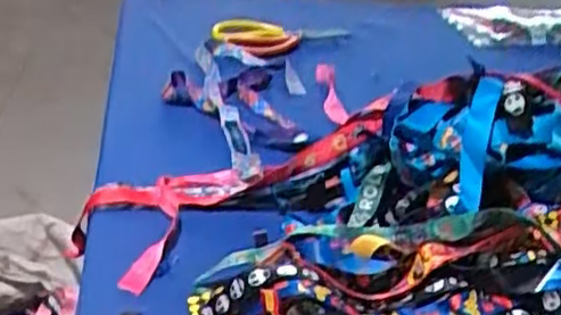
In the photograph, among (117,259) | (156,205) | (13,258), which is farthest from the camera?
(13,258)

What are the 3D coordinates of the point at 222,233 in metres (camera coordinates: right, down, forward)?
(-0.050, 0.065, 0.677)

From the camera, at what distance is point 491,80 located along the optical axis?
0.657 m

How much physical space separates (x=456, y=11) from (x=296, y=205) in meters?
0.668

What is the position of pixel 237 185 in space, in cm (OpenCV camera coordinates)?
(-4.0, 2.6, 72.5)

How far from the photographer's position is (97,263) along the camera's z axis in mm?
626

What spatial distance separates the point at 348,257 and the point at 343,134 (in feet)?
0.591

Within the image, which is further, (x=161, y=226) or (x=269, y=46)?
(x=269, y=46)

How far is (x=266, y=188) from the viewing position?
2.383 feet

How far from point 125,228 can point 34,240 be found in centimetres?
70.0

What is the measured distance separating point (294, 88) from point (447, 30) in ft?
1.018

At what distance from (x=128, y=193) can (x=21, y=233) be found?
673mm

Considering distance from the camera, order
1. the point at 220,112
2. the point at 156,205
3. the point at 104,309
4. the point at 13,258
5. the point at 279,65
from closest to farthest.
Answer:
the point at 104,309
the point at 156,205
the point at 220,112
the point at 279,65
the point at 13,258

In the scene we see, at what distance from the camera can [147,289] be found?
0.599 meters

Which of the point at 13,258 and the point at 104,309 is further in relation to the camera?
the point at 13,258

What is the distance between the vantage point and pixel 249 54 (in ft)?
3.380

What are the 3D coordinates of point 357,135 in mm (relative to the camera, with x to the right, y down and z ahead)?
(71, -20, 726)

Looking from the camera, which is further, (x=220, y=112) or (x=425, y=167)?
(x=220, y=112)

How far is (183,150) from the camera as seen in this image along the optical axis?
982 mm

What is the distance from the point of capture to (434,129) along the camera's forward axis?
642 mm

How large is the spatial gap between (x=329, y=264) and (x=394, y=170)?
0.509ft

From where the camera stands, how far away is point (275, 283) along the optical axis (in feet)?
1.751

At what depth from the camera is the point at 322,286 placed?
20.85 inches
